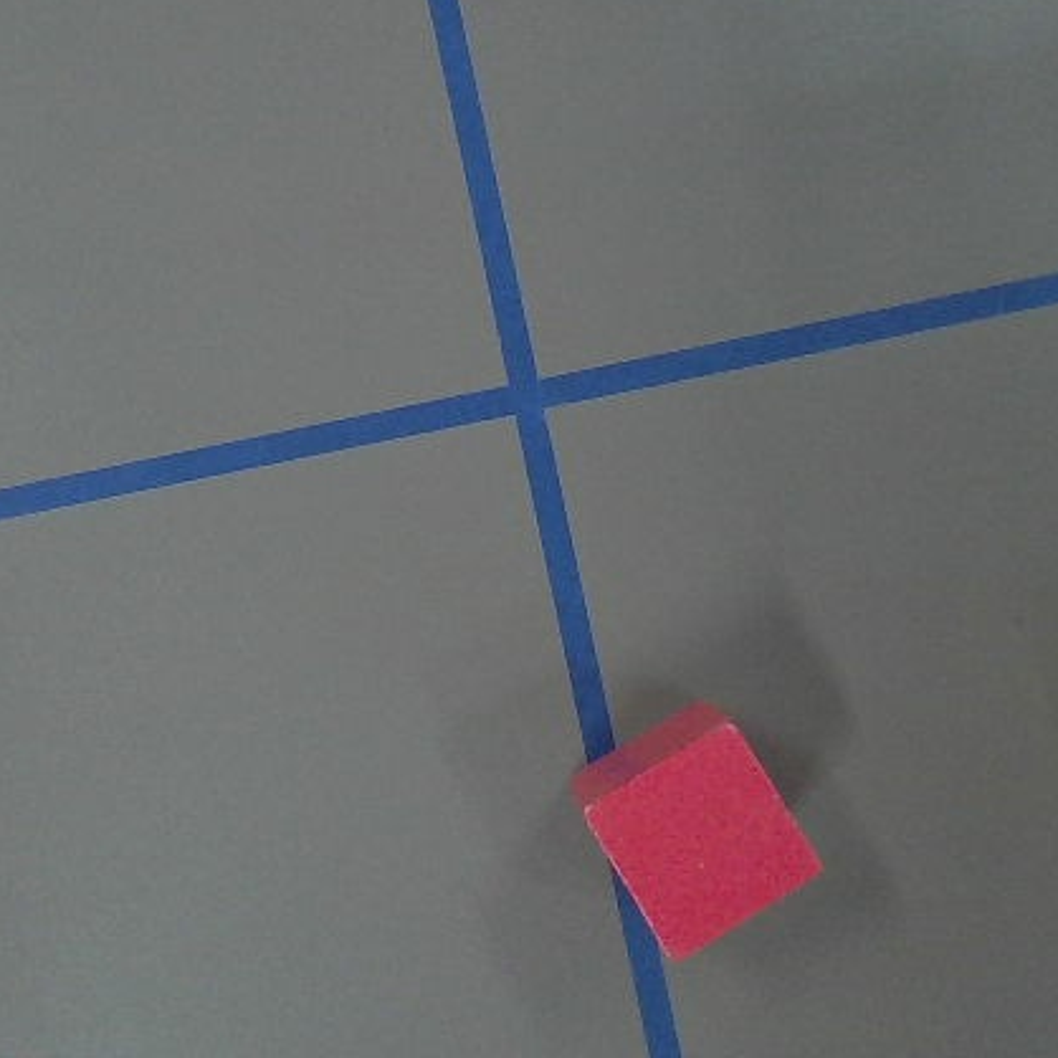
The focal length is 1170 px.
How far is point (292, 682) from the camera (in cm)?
38.8
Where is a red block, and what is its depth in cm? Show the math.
Position in the image: (689, 816)
Edge pixels: (639, 737), (749, 916)
Apparent size = √((749 - 639)² + (916 - 737)²) = 210 px
Physical size ≈ 6.0 cm
Distance = focal length · physical size / apparent size = 1170 · 6.0 / 210 = 33.4 cm
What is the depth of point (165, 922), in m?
0.384
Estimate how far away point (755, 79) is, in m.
0.397
